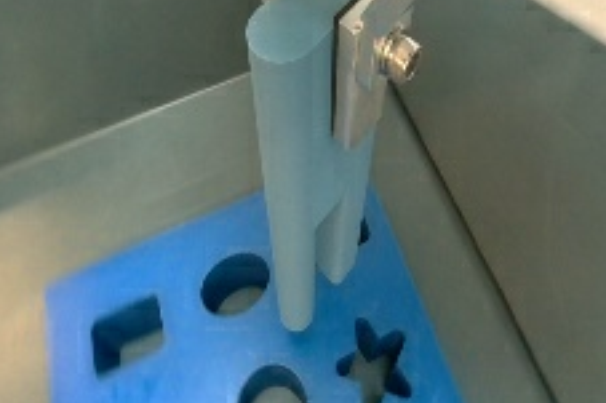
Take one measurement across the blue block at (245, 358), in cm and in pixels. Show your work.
Real size ≈ 24.1 cm
Edges: (52, 358), (441, 358)
Size in the image = 441 - 52 = 389 px
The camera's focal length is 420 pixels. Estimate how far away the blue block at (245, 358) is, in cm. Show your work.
Distance = focal length × real size / size in the image = 420 × 24.1 / 389 = 26.0 cm
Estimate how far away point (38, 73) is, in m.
0.34
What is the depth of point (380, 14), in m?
0.11
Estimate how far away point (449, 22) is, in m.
0.36
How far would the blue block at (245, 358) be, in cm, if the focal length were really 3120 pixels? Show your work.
Distance = focal length × real size / size in the image = 3120 × 24.1 / 389 = 193.3 cm
